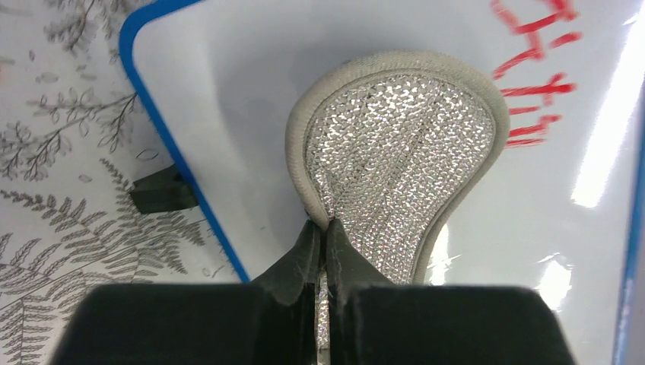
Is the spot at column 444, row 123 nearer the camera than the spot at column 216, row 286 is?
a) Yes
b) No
b)

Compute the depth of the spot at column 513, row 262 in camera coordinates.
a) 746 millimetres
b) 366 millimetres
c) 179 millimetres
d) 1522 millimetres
c)

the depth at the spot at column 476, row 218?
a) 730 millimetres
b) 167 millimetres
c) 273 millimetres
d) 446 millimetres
b)

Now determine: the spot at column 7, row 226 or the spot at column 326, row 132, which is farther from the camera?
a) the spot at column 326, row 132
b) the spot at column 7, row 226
b)

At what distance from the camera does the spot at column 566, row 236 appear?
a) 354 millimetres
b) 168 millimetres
b)

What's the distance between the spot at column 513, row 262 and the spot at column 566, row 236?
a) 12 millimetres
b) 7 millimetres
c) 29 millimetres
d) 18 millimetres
c)

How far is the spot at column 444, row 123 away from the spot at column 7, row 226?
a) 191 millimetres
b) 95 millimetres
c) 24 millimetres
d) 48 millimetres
a)

